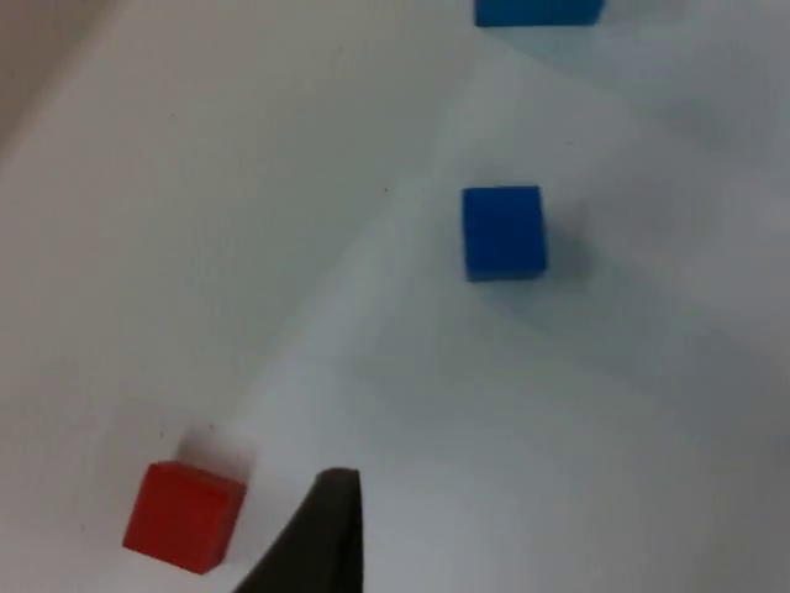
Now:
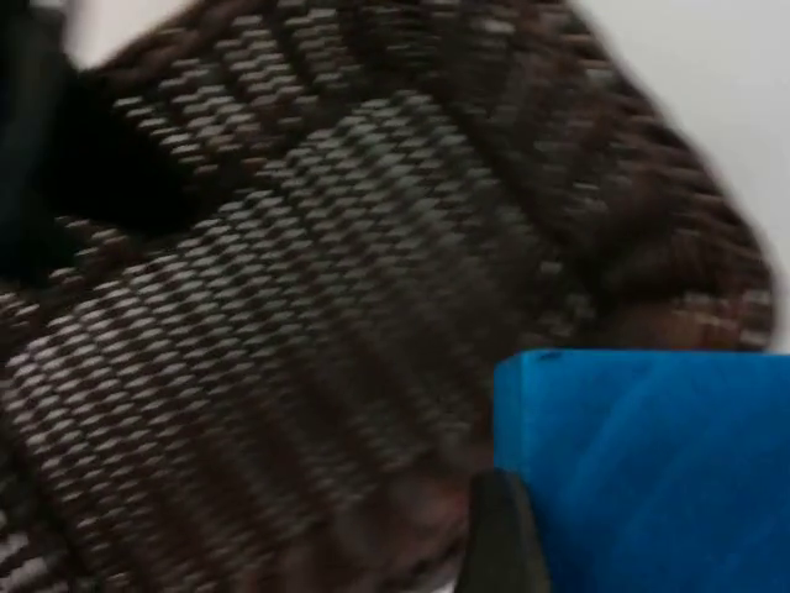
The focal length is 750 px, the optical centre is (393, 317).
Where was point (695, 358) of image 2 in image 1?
moved
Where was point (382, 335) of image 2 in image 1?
out of view
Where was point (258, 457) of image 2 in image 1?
out of view
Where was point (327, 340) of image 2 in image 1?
out of view
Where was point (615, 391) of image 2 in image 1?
moved
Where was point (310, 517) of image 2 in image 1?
out of view
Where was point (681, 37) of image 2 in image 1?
out of view
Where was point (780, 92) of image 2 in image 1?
out of view
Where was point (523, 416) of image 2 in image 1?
moved
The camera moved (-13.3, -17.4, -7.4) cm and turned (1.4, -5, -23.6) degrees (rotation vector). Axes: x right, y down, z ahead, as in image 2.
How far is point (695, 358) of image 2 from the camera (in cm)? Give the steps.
In image 1: it moved, so can't triangulate
Depth ≈ 11.9 cm
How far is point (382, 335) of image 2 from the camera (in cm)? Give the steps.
In image 1: out of view, so can't triangulate
Depth ≈ 39.2 cm
